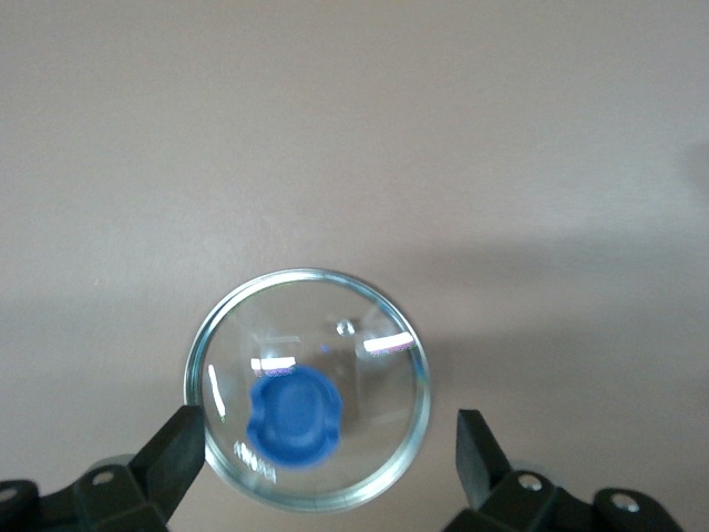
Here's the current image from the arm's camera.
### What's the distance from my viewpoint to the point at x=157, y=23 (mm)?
299 millimeters

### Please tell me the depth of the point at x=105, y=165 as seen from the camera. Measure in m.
0.302 meters

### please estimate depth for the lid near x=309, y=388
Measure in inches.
9.6 inches

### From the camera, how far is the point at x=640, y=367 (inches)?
11.7 inches

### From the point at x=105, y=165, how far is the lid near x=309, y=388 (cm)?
21.5 centimeters

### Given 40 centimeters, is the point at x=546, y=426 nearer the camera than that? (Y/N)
Y

